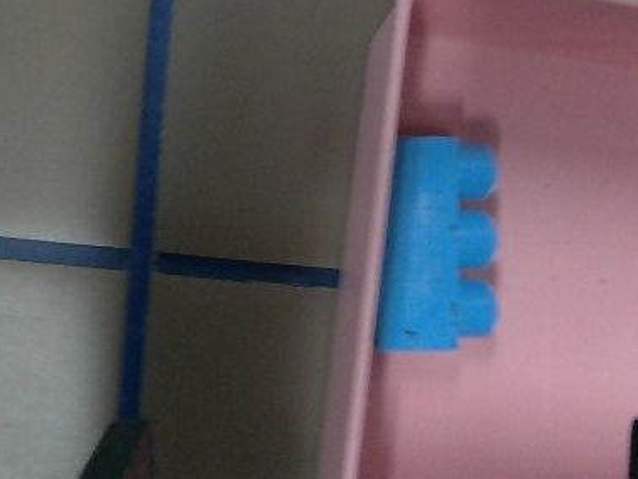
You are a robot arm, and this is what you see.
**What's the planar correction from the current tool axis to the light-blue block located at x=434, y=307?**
right: 3.0 centimetres, down: 3.3 centimetres

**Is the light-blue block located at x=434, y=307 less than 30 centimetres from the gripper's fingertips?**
yes

